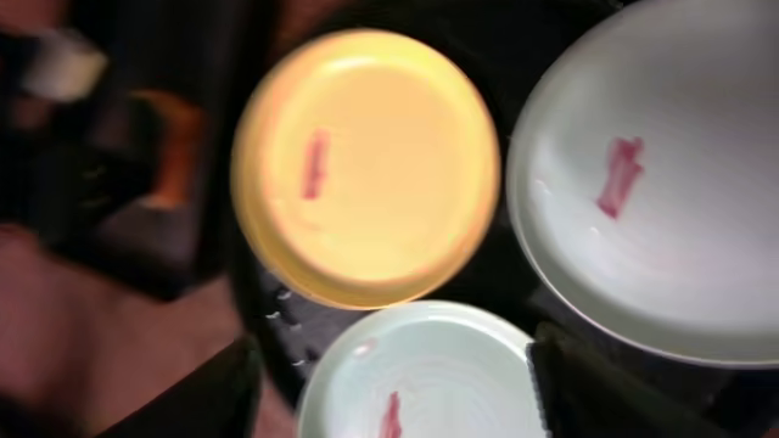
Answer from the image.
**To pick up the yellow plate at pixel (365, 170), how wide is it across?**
192mm.

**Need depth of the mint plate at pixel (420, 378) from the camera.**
266mm.

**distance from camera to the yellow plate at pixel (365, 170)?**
281mm.

